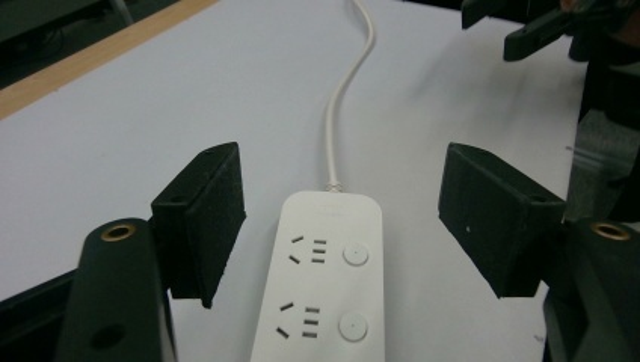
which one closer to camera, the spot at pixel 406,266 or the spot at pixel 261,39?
The spot at pixel 406,266.

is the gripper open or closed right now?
it's open, with a wide gap between the two jaws.

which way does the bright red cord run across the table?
the cord is white, not red

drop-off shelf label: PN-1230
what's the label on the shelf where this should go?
PN-1230

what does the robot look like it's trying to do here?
it seems to be lining up to grab the power strip on the table.

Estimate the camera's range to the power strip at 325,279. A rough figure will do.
About 19cm.

